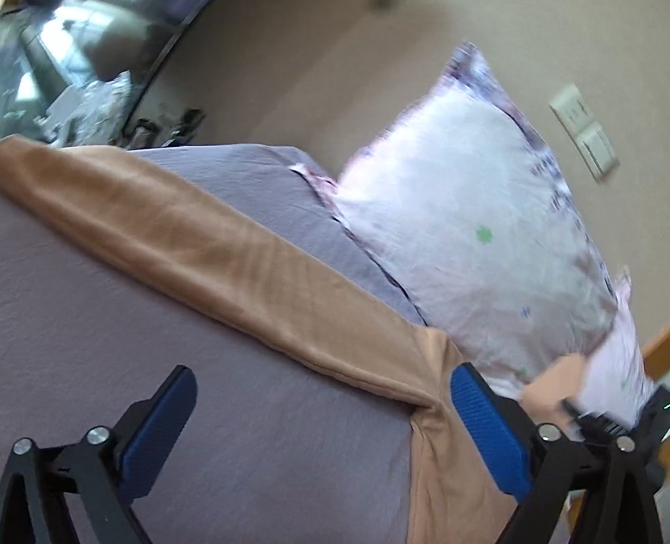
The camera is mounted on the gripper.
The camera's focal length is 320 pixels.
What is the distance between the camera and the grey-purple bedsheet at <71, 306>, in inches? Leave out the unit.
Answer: 4.0
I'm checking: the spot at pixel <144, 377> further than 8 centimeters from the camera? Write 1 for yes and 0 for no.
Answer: 1
